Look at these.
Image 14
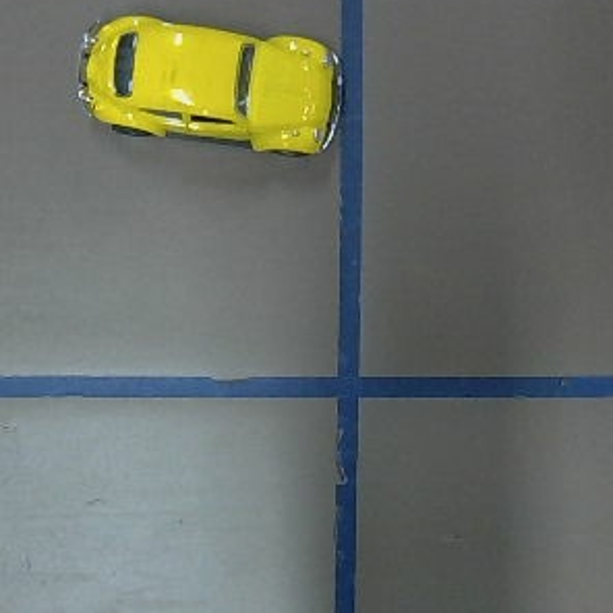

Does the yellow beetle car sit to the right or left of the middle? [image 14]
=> left
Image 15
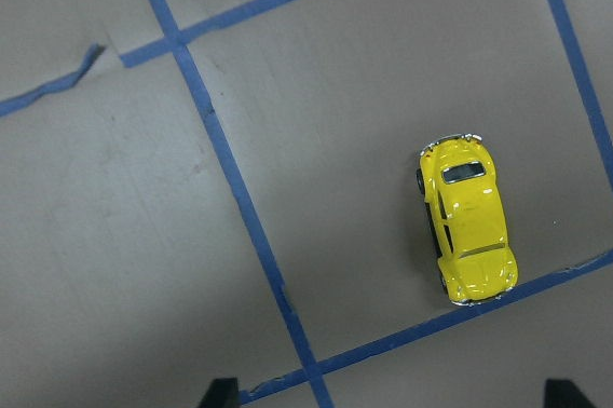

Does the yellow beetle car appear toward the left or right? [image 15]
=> right
